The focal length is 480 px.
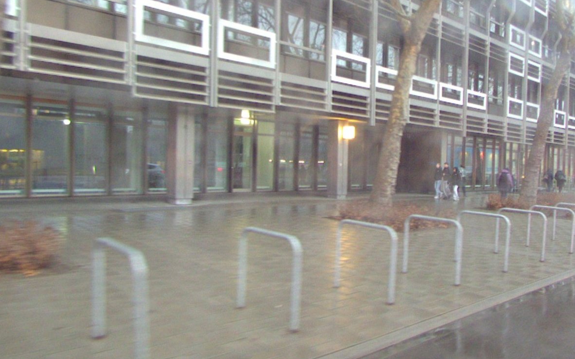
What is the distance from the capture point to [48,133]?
25.0 meters

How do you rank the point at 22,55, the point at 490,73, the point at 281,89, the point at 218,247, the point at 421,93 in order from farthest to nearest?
the point at 490,73 > the point at 421,93 > the point at 281,89 > the point at 22,55 > the point at 218,247

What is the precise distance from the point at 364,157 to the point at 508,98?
366 inches

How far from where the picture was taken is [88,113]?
18947mm

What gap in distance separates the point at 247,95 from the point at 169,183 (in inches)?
151

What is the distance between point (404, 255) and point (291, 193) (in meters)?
12.2

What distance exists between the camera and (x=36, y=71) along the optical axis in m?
10.8

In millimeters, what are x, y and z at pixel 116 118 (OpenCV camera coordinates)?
(-6550, -2249, 18520)

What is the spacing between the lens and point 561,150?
1451 inches

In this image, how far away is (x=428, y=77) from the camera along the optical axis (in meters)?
21.7

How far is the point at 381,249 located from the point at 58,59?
838cm

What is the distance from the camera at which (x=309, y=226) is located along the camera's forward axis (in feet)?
36.7

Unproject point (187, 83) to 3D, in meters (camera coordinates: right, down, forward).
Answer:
(-3.02, -2.78, 14.66)

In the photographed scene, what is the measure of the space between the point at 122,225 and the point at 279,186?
11578 mm

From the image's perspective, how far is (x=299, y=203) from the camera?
16.2 metres

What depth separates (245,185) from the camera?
75.8 ft

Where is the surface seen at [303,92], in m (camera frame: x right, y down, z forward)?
(0.60, -3.10, 17.94)

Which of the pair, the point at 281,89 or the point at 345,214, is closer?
the point at 345,214

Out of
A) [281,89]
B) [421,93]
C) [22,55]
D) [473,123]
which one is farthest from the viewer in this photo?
[473,123]

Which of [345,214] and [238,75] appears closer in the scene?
[345,214]

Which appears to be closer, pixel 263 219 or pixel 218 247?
pixel 218 247

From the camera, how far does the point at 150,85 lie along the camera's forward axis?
41.7 feet

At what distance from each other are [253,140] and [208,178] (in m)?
2.52
